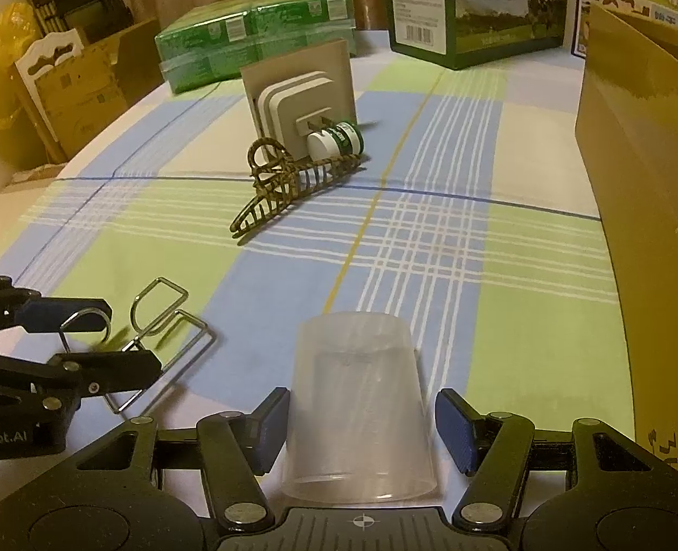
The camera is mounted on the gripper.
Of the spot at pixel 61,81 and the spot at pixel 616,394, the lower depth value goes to the spot at pixel 616,394.
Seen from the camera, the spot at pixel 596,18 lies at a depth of 8.0 in.
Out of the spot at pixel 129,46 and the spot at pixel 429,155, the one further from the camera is the spot at pixel 129,46.
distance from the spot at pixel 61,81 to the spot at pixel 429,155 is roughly 49.6 in
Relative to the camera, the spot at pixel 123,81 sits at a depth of 36.9 in.
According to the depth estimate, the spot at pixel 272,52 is 18.5 in from the camera.
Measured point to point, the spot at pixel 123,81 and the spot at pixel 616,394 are 49.2 in apart.
